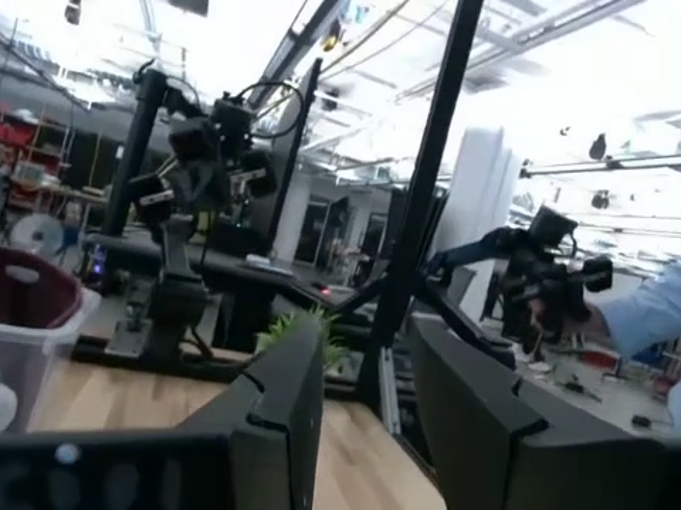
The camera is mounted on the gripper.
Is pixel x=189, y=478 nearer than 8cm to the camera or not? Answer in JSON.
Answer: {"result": true}
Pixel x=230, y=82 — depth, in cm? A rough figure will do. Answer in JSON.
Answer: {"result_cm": 485}
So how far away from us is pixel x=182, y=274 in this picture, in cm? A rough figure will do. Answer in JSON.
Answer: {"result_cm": 68}
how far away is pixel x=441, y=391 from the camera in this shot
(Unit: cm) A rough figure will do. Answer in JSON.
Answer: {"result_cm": 9}
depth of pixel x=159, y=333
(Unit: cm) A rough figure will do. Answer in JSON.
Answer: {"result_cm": 69}
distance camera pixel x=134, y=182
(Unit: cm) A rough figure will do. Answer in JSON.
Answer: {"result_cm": 60}
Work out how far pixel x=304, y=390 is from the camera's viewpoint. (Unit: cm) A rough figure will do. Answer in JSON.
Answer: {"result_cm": 7}
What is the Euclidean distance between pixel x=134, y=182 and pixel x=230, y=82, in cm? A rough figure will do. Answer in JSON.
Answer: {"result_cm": 468}
